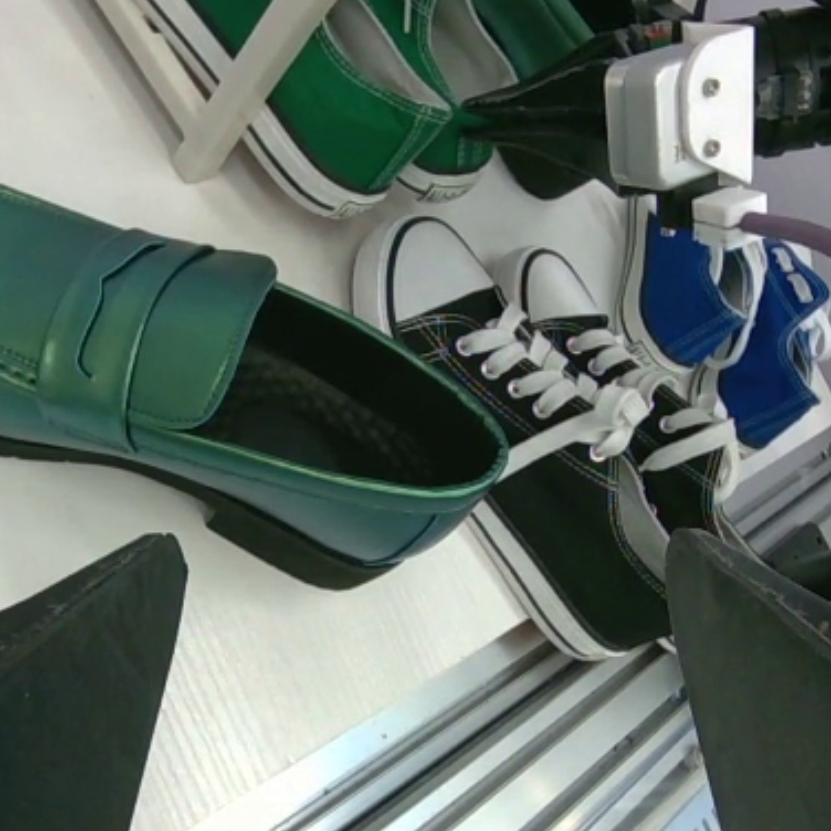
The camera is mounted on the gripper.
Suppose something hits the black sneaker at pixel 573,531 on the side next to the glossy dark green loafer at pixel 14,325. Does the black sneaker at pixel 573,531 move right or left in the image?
right
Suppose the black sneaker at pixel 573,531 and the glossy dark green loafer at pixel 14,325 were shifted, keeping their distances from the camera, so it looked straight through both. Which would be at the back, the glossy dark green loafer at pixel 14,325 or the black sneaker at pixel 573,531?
the black sneaker
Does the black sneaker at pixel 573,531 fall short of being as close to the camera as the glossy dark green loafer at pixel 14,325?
yes
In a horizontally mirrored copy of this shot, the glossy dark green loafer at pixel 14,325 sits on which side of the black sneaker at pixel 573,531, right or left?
right
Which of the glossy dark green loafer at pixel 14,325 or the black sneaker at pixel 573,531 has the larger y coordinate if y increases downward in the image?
the black sneaker
